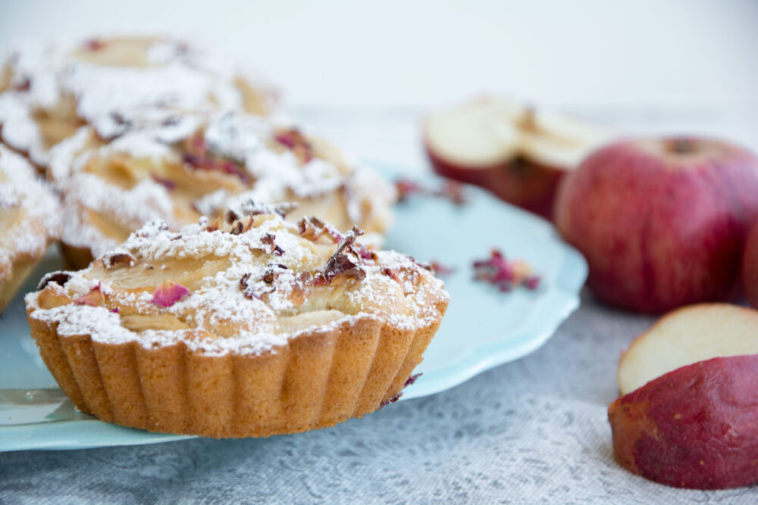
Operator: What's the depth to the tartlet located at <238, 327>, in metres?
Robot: Around 0.242 m.
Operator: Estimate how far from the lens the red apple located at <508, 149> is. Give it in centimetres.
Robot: Maybe 43.3 cm.
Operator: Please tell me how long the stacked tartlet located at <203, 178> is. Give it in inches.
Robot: I make the stacked tartlet located at <203, 178> about 3.8 in.
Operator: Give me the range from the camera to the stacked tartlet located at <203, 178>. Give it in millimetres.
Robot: Somewhere near 318 mm.
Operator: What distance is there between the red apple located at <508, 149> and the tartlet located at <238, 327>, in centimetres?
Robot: Around 21.7 cm, point to point.
